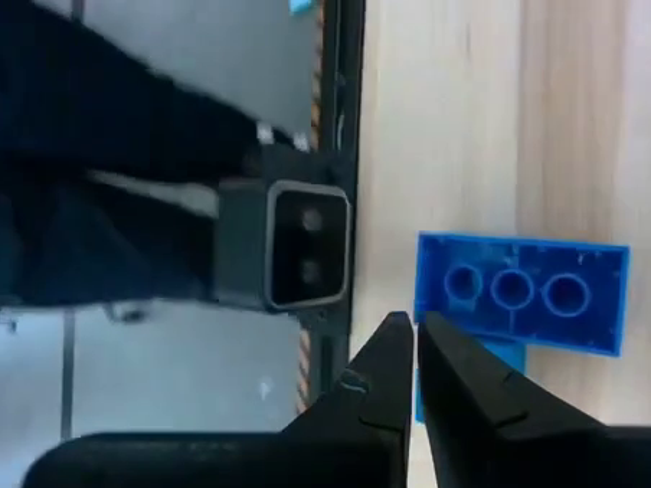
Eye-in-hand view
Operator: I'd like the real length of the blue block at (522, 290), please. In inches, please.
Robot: ~3 in.
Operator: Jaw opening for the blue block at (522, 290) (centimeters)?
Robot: ~3 cm.
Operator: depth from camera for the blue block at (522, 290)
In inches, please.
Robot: ~6 in.
